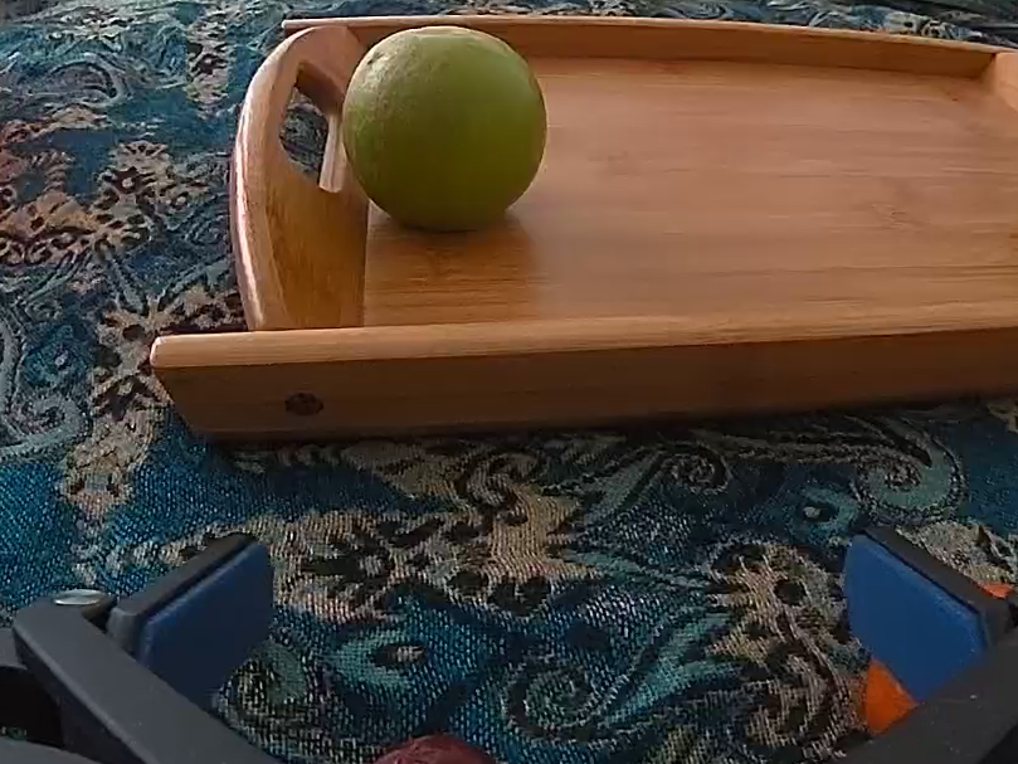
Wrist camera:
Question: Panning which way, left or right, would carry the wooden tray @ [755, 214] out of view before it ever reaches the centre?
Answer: left

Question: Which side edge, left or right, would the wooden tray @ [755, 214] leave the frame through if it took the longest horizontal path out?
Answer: left

